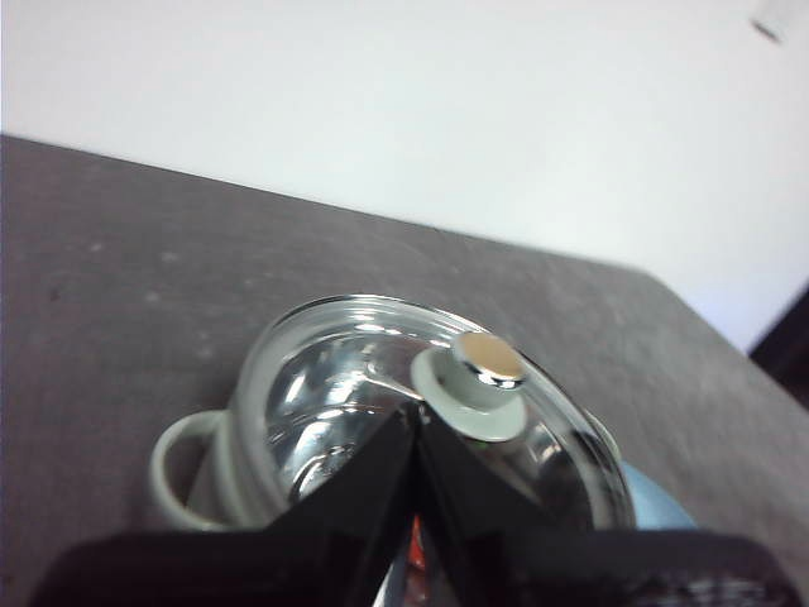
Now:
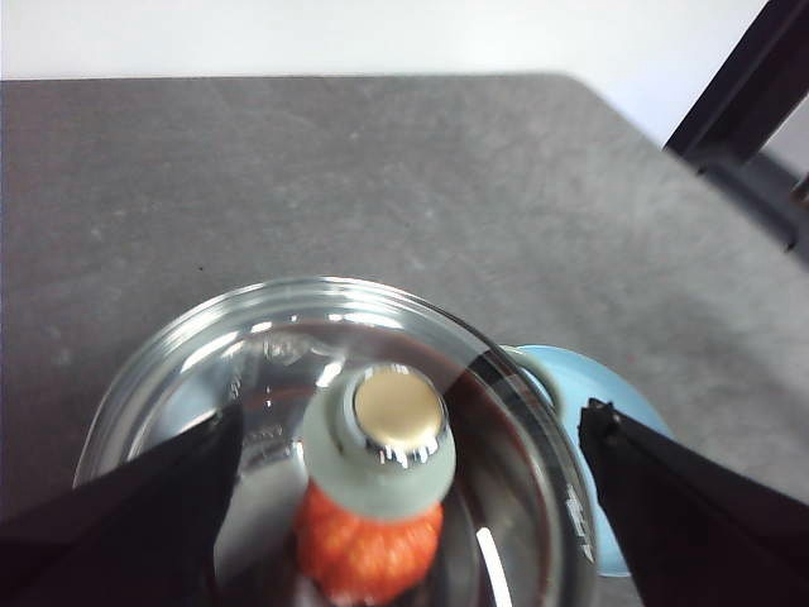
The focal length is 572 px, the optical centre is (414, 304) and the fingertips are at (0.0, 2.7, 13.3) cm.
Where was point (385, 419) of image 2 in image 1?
[481, 358]
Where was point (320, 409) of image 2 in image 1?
[426, 358]
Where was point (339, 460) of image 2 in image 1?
[440, 389]
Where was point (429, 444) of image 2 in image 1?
[508, 380]
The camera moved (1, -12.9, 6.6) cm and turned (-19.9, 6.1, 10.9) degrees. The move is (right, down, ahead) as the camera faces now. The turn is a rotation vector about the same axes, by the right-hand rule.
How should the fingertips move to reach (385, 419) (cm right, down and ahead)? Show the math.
Same point in image 1: (481, 358)
Lens distortion: small
With the camera's turn undone = (481, 358) rotated by (19.9, -6.1, -10.9) degrees = (411, 149)
Parallax in y = 149 - 419 = -270 px
Pixels from centre = 149 - 304 = -155 px
Depth = (focal length * move down - pixels from centre * move ahead) / parallax = (572 * (-12.9) - (-155) * 6.6) / (-270) = (-7378.8 - (-1023)) / (-270) = -6355.8 / (-270) = 23.5 cm
Right of the camera = (x - centre x) * depth / focal length = (385 - 414) * 23.5 / 572 = -1.2 cm
Down from the camera = (y - centre y) * depth / focal length = (419 - 304) * 23.5 / 572 = 4.7 cm
Offset = (right, down, depth) - fingertips = (-1.2, 4.7, 23.5) - (0.0, 2.7, 13.3) = (-1.2, 2.0, 10.2) cm
Between the fingers? no
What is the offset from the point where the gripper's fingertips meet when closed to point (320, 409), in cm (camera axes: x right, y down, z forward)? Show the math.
Same point in image 1: (426, 358)
Lens distortion: small
With the camera's turn undone = (426, 358) rotated by (19.9, -6.1, -10.9) degrees = (355, 160)
Parallax in y = 160 - 409 = -249 px
Pixels from centre = 160 - 304 = -144 px
Depth = (focal length * move down - pixels from centre * move ahead) / parallax = (572 * (-12.9) - (-144) * 6.6) / (-249) = (-7378.8 - (-950.4)) / (-249) = -6428.4 / (-249) = 25.8 cm
Right of the camera = (x - centre x) * depth / focal length = (320 - 414) * 25.8 / 572 = -4.2 cm
Down from the camera = (y - centre y) * depth / focal length = (409 - 304) * 25.8 / 572 = 4.7 cm
Offset = (right, down, depth) - fingertips = (-4.2, 4.7, 25.8) - (0.0, 2.7, 13.3) = (-4.2, 2.0, 12.5) cm
Between the fingers? no
